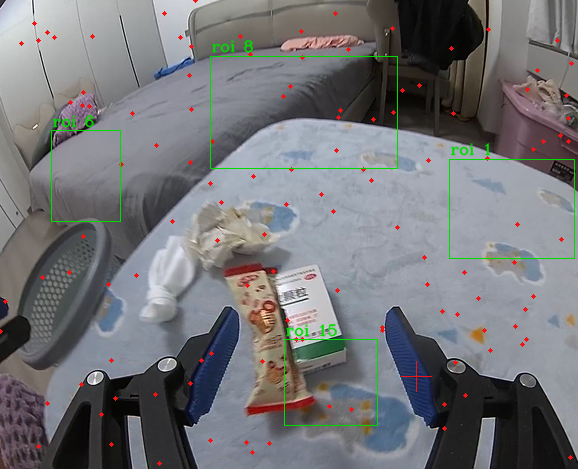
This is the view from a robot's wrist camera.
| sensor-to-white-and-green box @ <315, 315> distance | 186 mm |
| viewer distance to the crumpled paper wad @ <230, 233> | 253 mm |
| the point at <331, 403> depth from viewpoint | 162 mm |
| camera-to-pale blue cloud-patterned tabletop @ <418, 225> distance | 269 mm |
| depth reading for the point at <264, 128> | 541 mm |
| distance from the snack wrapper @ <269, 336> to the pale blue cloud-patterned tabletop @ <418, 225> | 202 mm |
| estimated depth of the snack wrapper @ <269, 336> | 173 mm |
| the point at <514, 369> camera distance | 138 mm |
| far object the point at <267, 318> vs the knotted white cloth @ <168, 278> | the knotted white cloth @ <168, 278> |
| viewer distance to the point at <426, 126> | 1364 mm |
